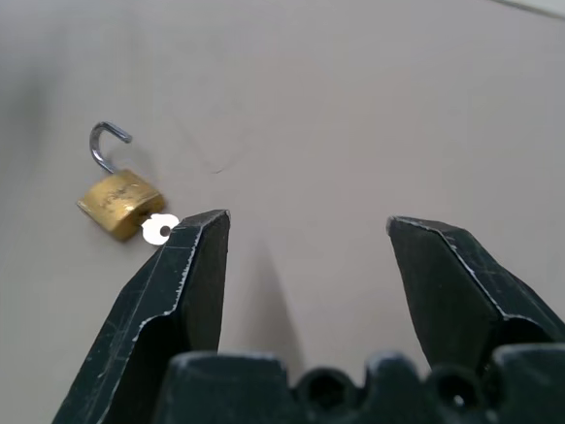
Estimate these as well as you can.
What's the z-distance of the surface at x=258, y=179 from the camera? 159 mm
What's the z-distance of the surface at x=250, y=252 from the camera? 139 mm
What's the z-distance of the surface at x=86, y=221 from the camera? 156 mm
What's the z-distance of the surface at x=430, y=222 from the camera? 90 mm
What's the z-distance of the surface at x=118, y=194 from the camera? 149 mm
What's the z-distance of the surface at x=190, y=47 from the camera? 216 mm
